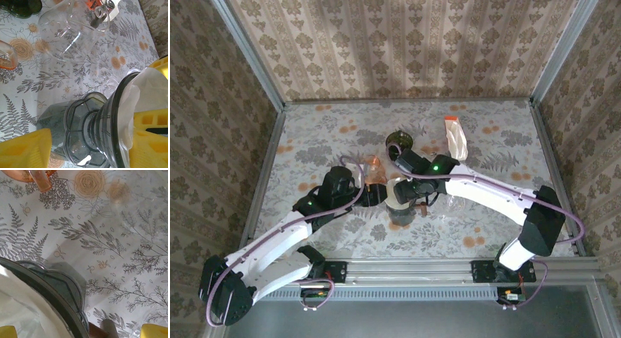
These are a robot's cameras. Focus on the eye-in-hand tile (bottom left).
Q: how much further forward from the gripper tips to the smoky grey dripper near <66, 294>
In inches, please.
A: 1.7 inches
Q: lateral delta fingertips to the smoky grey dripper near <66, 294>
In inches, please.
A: left by 0.3 inches
